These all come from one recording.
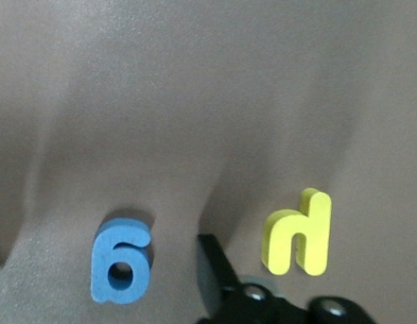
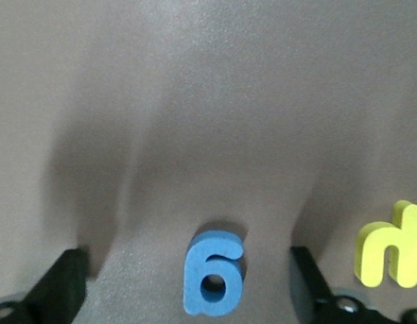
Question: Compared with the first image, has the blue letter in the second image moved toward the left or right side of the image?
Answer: Right.

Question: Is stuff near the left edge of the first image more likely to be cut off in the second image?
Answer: No.

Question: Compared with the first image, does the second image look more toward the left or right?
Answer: Left.

